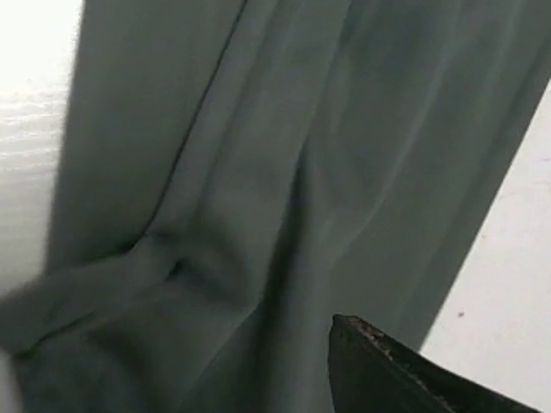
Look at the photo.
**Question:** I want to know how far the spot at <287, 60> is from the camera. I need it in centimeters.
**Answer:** 24.5 cm.

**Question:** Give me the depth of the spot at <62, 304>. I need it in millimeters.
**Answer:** The camera is 236 mm from the spot at <62, 304>.

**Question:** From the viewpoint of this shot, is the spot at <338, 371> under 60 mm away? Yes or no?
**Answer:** No

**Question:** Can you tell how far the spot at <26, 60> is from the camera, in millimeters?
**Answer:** Its depth is about 216 mm.

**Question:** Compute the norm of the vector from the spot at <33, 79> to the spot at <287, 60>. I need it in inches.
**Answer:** Looks like 3.5 in.

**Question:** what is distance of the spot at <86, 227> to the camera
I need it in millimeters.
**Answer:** Somewhere near 236 mm.

